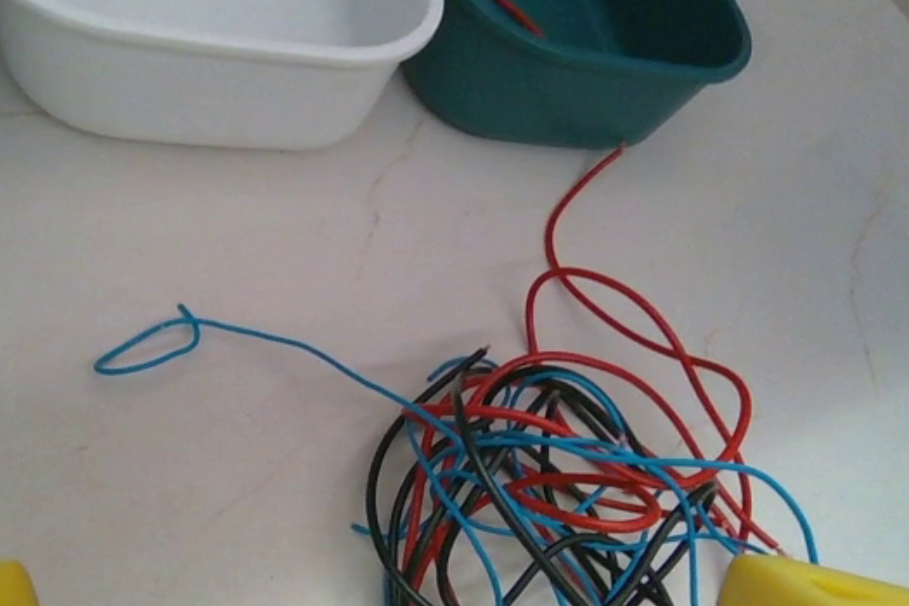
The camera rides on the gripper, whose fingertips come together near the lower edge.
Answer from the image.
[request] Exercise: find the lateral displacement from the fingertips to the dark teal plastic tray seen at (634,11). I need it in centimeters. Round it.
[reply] 15 centimeters right
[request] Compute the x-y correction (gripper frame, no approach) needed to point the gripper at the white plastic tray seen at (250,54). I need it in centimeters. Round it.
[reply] 4 centimeters left, 6 centimeters up
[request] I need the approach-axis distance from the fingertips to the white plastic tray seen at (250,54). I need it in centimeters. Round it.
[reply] 16 centimeters
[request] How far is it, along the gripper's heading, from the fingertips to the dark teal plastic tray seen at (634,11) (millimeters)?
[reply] 348 millimeters
